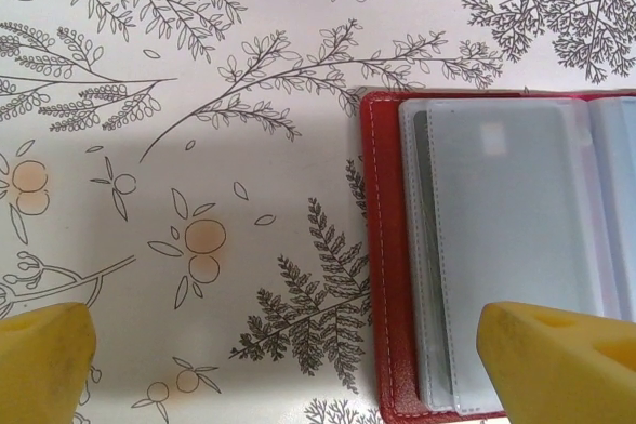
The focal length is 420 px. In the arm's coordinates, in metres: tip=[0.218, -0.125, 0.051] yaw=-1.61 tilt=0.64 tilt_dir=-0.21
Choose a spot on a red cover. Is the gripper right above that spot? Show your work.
Red cover: at (389, 266)
Spot straight below the gripper: (284, 297)
Gap right in the picture ≈ 0.034 m
Gap up in the picture ≈ 0.009 m
Picture right, in the arm's axes = (cos(yaw), sin(yaw)) = (cos(-1.61), sin(-1.61)) = (-0.039, -0.999)
Picture up, in the arm's axes = (-sin(yaw), cos(yaw)) = (0.999, -0.039)
Move = gap right * picture right + gap up * picture up = 0.034 * (-0.039, -0.999) + 0.009 * (0.999, -0.039) = (0.008, -0.034) m
Goal = tip + move = (0.218, -0.125) + (0.008, -0.034) = (0.226, -0.159) m
Distance to move = sqrt(0.008^2 + (-0.034)^2) = 0.035 m
Lined up (within 0.02 m)? 0.035 >= 0.02, so no
